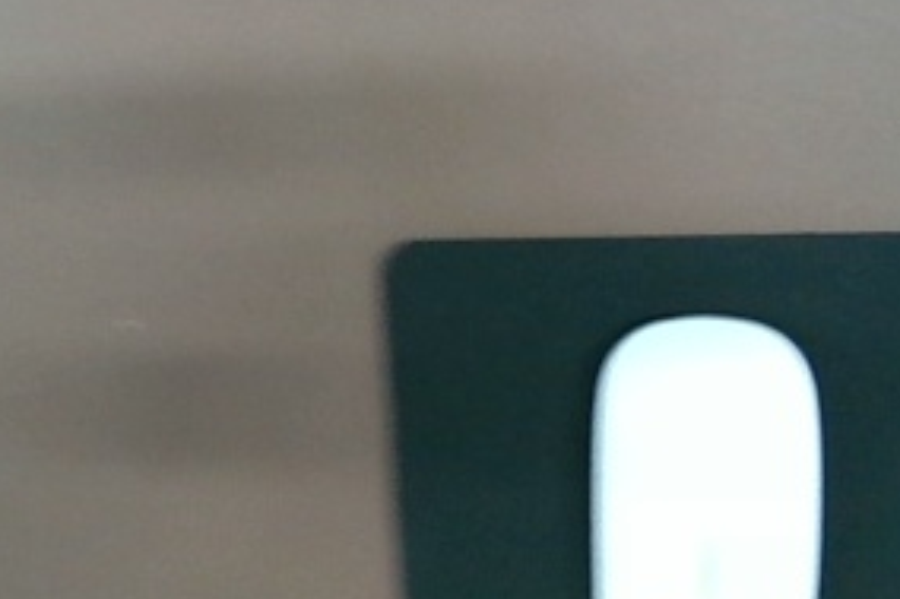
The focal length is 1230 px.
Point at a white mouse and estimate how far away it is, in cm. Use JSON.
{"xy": [705, 435], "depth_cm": 33.6}
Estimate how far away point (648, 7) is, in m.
0.320
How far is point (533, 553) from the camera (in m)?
0.358
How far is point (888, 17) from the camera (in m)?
0.311
